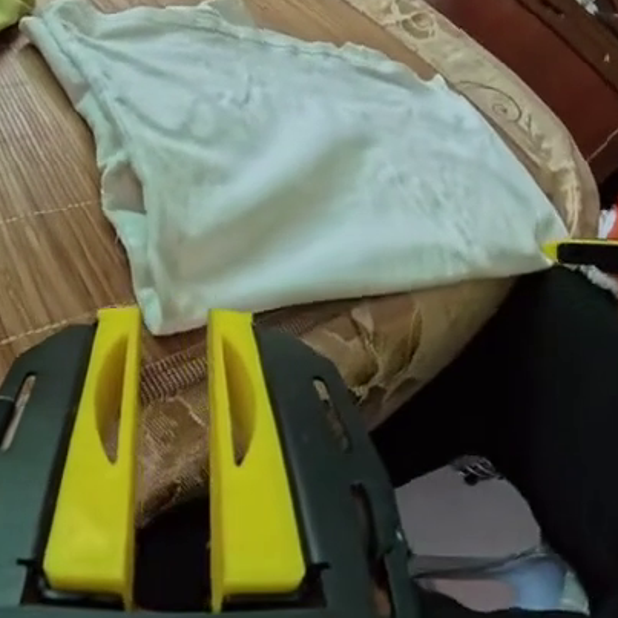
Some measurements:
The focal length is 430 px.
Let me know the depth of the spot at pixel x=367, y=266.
0.382 metres.

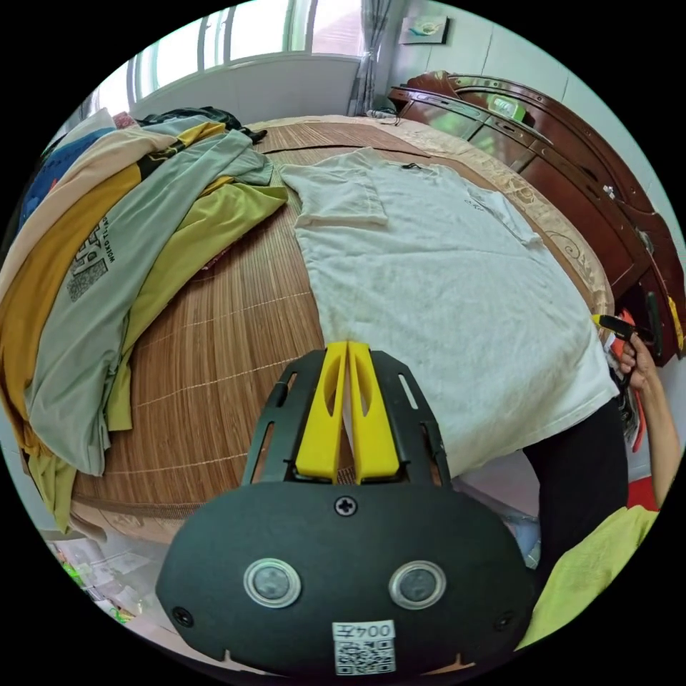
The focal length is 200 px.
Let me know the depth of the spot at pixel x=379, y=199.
0.364 metres.

